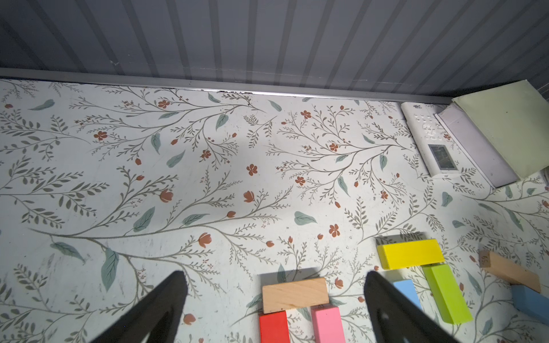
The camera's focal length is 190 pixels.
**Which of the plain tan block @ (306, 293) or the white remote could be slid left, as the camera sees it, without getting any closer to the other? Format: JSON**
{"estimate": "the plain tan block"}

**Suppose someone pokes the white remote so it slides left in the picture; does it go toward the centre or away from the centre of the frame? Format: JSON**
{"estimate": "toward the centre"}

**If the photo is cropped starting at the lower edge, would the lime green rectangular wooden block @ (454, 311) be removed before the white remote? Format: JSON**
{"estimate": "yes"}

**If this photo were flipped upside down, would the white remote appear above the plain tan block @ (306, 293)? Format: JSON**
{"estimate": "no"}

**If a strip of tape covers one side edge of the picture far enough to hide the lime green rectangular wooden block @ (454, 311) but not the plain tan block @ (306, 293), which edge is it on: left or right? Format: JSON**
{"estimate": "right"}

**If the plain tan block @ (306, 293) and the white remote were towed in a line straight toward the camera, would the plain tan block @ (306, 293) be in front? Format: JSON**
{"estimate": "yes"}

